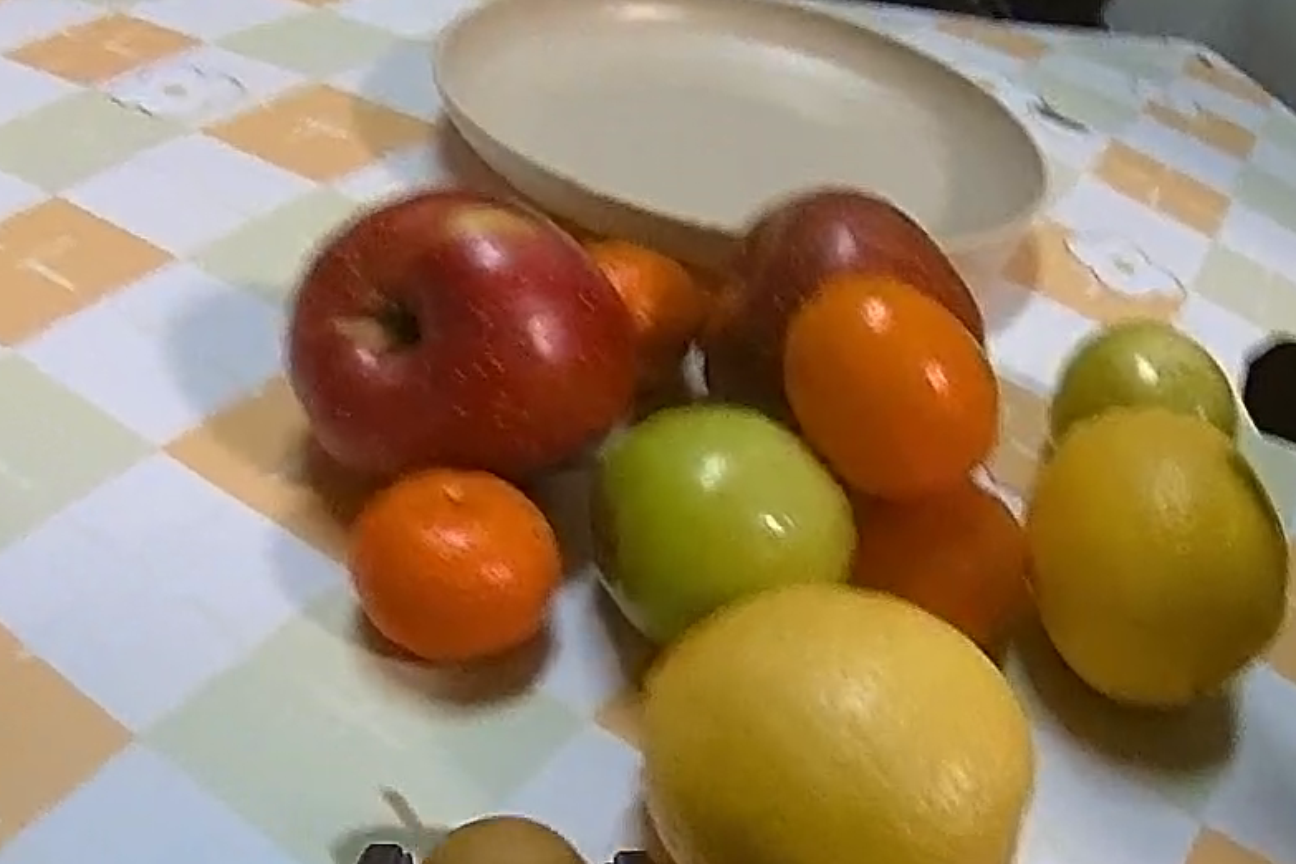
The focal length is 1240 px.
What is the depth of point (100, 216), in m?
0.325
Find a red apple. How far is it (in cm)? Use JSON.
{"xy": [456, 330], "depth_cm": 21.9}
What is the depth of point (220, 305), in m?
0.300
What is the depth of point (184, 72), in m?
0.396
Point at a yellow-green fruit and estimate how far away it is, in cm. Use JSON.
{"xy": [833, 740], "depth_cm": 16.3}
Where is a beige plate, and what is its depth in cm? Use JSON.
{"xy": [657, 113], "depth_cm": 38.7}
